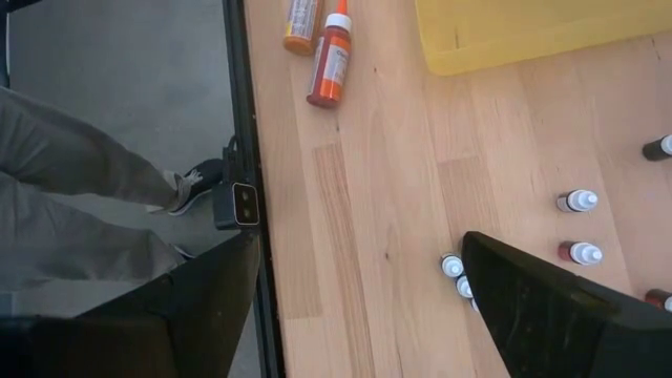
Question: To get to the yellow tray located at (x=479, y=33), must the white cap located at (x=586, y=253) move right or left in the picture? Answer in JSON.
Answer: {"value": "left"}

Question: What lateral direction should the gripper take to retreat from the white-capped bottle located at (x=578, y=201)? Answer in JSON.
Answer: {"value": "left"}

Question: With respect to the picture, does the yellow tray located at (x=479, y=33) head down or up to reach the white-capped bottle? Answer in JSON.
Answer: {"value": "down"}

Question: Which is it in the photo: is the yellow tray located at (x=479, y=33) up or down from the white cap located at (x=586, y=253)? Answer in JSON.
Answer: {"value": "up"}

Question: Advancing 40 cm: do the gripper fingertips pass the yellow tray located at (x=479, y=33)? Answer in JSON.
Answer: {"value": true}

